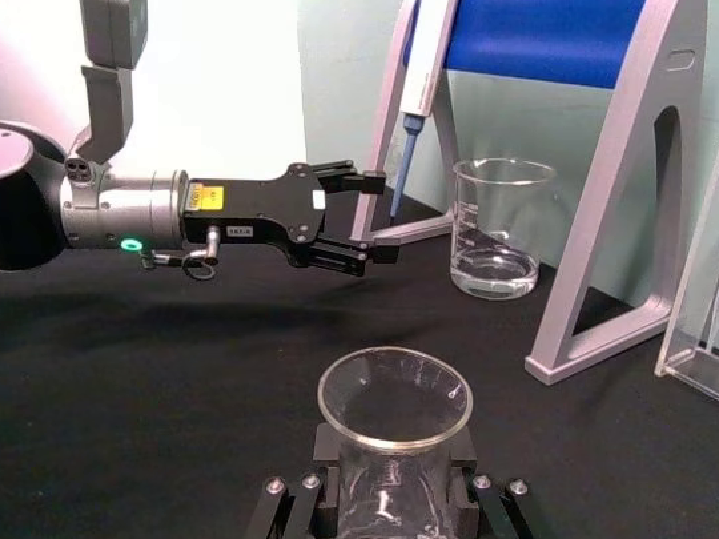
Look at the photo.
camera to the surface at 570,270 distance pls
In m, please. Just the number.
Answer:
0.360
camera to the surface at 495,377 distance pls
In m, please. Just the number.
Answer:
0.389
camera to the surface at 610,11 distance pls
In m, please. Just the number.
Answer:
0.340
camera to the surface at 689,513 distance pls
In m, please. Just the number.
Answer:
0.277
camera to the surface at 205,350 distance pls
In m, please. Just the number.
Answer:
0.429
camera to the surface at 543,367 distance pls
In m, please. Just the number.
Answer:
0.379
